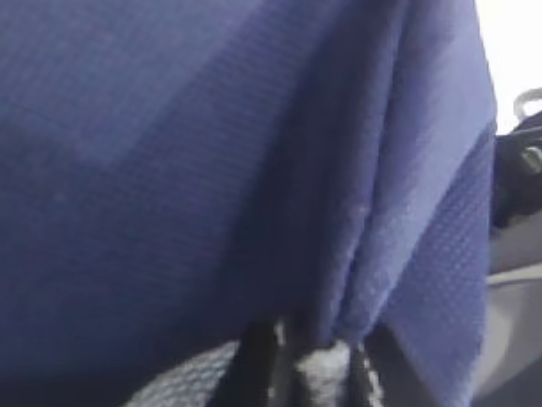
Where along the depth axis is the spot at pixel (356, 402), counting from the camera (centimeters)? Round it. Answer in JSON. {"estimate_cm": 10}
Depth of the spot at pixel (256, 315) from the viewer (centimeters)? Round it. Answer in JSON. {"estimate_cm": 13}
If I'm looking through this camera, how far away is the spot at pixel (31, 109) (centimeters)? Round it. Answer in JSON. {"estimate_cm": 11}
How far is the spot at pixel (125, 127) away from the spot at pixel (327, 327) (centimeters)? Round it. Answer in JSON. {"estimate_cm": 4}
